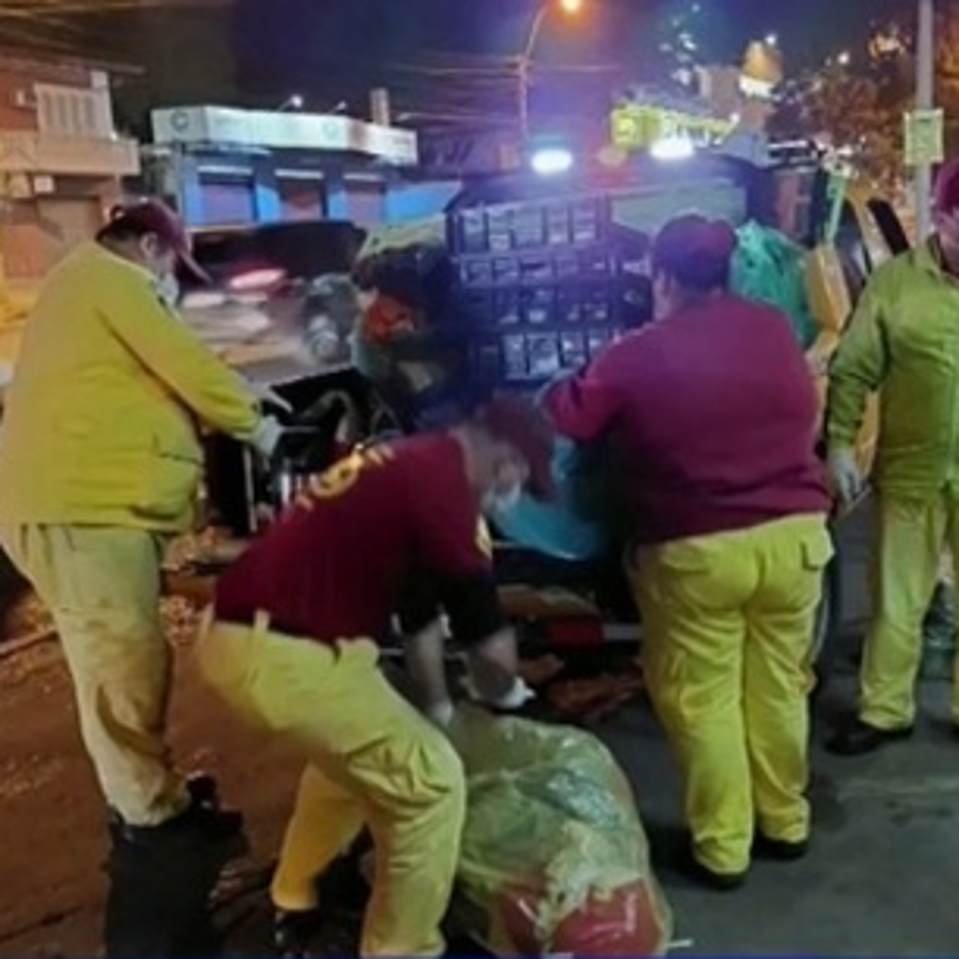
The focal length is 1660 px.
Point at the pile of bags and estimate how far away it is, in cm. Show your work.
Position in the image: (553, 847)
Edges: (487, 712), (606, 957)
Span in pixels = √((606 - 487)² + (957 - 712)²) = 272 px
Physical span ≈ 65.4 cm
Depth = focal length · physical span / span in pixels = 1660 · 65.4 / 272 = 399.1 cm
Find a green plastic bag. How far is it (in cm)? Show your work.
Position in the image: (775, 277)
Edges: (744, 227), (813, 340)
Span in pixels = √((813 - 744)² + (340 - 227)²) = 132 px
Physical span ≈ 32.0 cm
Depth = focal length · physical span / span in pixels = 1660 · 32.0 / 132 = 402.4 cm
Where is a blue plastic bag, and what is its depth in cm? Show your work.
Position in the image: (568, 506)
Edges: (553, 556), (565, 374)
Span in pixels = √((565 - 553)² + (556 - 374)²) = 182 px
Physical span ≈ 43.5 cm
Depth = focal length · physical span / span in pixels = 1660 · 43.5 / 182 = 396.8 cm
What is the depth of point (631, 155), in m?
3.944
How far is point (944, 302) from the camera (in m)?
4.052
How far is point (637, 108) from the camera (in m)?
3.941
